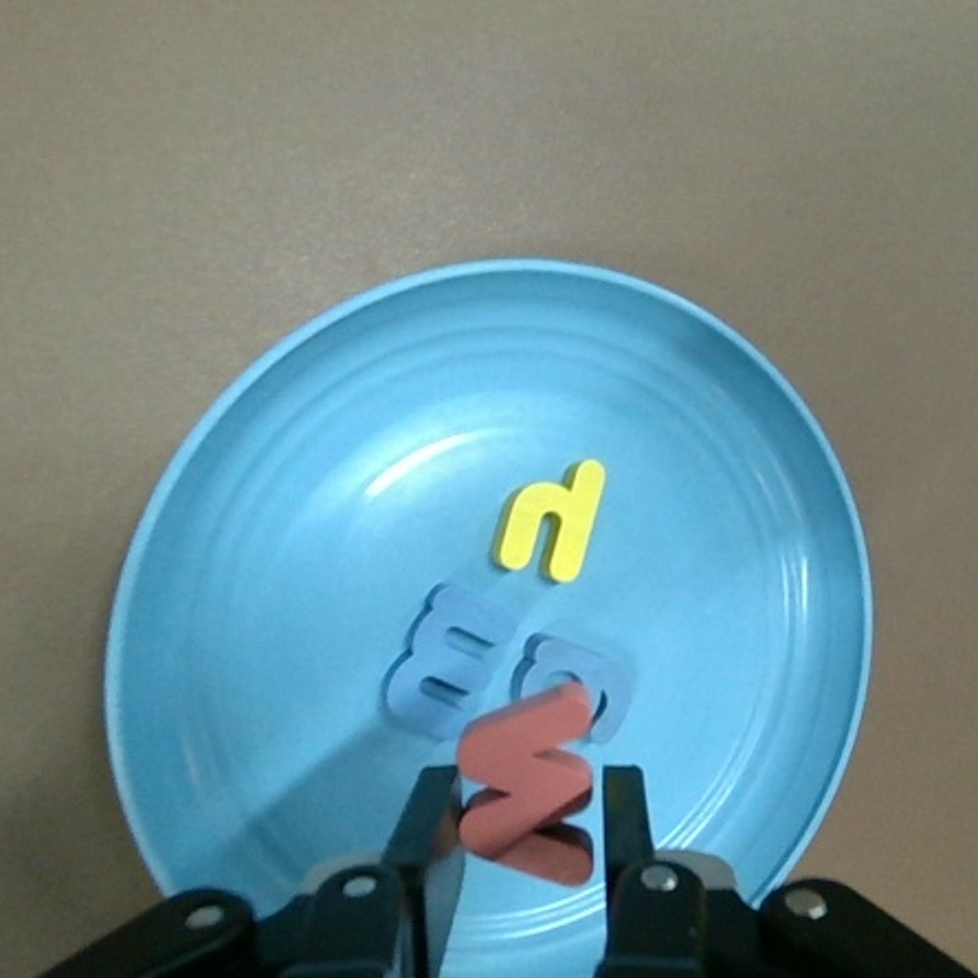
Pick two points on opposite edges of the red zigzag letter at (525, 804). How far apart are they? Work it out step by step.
Real span: about 3.1 cm
Opposite edges: (525, 699), (525, 871)
Span in the image = 871 - 699 = 172 px
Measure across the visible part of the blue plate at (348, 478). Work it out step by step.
Real span: about 19.1 cm
Opposite edges: (116, 593), (866, 572)
Span in the image = sqrt((866 - 116)^2 + (593 - 572)^2) = 750 px
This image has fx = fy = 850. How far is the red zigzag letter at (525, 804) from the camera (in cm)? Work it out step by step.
Distance = focal length * real span / span in the image = 850 * 3.1 / 172 = 15.3 cm
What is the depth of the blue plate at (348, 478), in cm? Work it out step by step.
Distance = focal length * real span / span in the image = 850 * 19.1 / 750 = 21.6 cm
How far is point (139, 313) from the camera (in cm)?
19.8
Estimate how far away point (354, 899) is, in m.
0.113
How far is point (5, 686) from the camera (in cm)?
19.1
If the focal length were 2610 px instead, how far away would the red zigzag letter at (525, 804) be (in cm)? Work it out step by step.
Distance = focal length * real span / span in the image = 2610 * 3.1 / 172 = 47.0 cm
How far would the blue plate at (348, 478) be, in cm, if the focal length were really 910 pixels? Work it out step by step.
Distance = focal length * real span / span in the image = 910 * 19.1 / 750 = 23.2 cm
